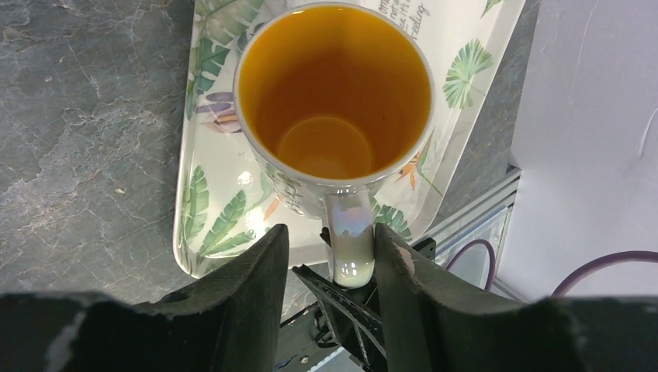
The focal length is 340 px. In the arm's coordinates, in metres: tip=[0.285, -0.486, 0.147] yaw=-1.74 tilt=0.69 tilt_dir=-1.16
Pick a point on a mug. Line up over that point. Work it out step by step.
Mug: at (334, 87)
Going straight down, the gripper lands at: (330, 228)
Offset right in the image ≈ 0.030 m
Offset up in the image ≈ 0.051 m
Image right, in the arm's axes = (cos(yaw), sin(yaw)) = (cos(-1.74), sin(-1.74)) = (-0.168, -0.986)
Image up, in the arm's axes = (-sin(yaw), cos(yaw)) = (0.986, -0.168)
Move = offset right × image right + offset up × image up = 0.030 × (-0.168, -0.986) + 0.051 × (0.986, -0.168) = (0.045, -0.038) m
Goal = tip + move = (0.285, -0.486) + (0.045, -0.038) = (0.330, -0.524) m
Distance to move = √(0.045² + (-0.038)²) = 0.059 m
Lined up before moving (within 0.02 m)? 0.059 ≥ 0.02, so no
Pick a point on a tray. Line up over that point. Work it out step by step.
Tray: at (229, 209)
Going straight down, the gripper lands at: (330, 228)
Offset right in the image ≈ -0.008 m
Offset up in the image ≈ -0.057 m, ignoring height (the point only appears above the landing spot because of the viewpoint)
Image right, in the arm's axes = (cos(yaw), sin(yaw)) = (cos(-1.74), sin(-1.74)) = (-0.168, -0.986)
Image up, in the arm's axes = (-sin(yaw), cos(yaw)) = (0.986, -0.168)
Move = offset right × image right + offset up × image up = -0.008 × (-0.168, -0.986) + (-0.057) × (0.986, -0.168) = (-0.055, 0.017) m
Goal = tip + move = (0.285, -0.486) + (-0.055, 0.017) = (0.230, -0.469) m
Distance to move = √((-0.055)² + 0.017²) = 0.058 m
Lined up before moving (within 0.02 m)? 0.058 ≥ 0.02, so no
